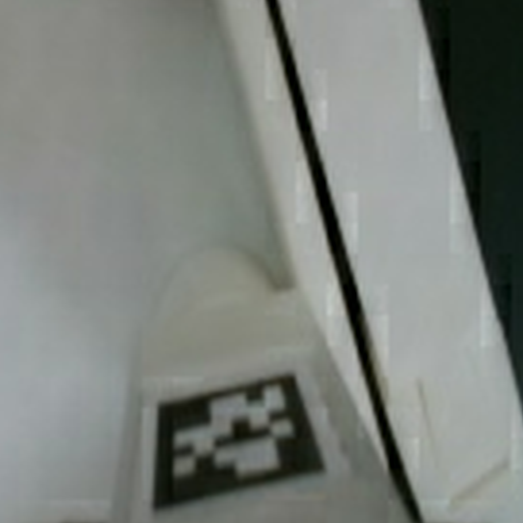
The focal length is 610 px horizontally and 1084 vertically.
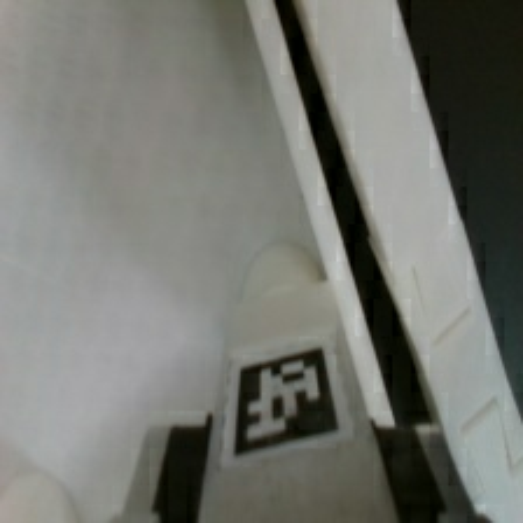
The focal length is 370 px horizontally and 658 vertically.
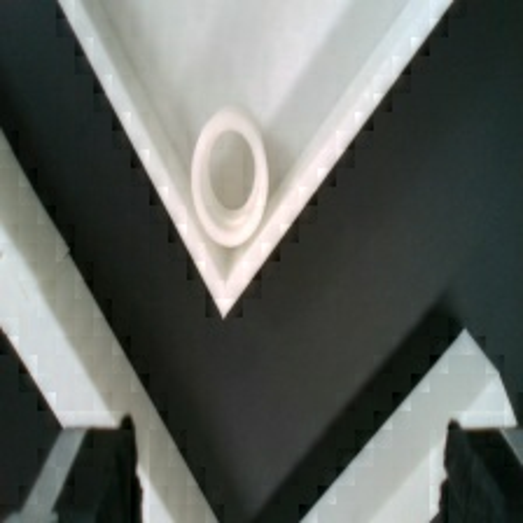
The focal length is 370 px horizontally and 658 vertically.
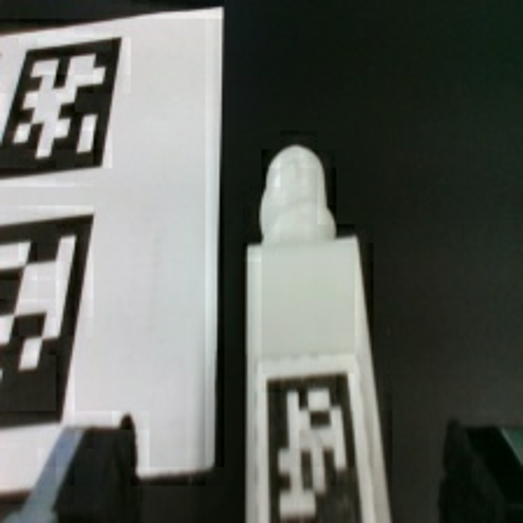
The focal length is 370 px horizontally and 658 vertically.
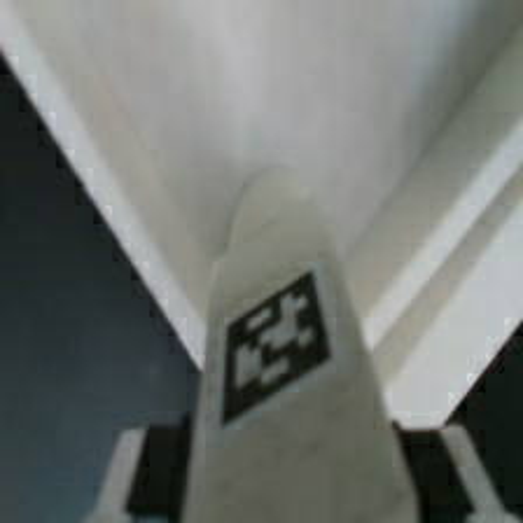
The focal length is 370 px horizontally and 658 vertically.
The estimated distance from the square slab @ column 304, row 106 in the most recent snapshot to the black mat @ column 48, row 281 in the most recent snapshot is 3.8 inches.
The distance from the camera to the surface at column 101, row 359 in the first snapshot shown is 5.5 inches.
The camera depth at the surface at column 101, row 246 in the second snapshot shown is 5.3 inches.
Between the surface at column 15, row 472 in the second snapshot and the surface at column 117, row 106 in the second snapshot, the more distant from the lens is the surface at column 15, row 472 in the second snapshot.
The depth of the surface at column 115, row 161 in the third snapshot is 7.1 inches.
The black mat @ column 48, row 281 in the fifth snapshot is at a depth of 5.2 inches.
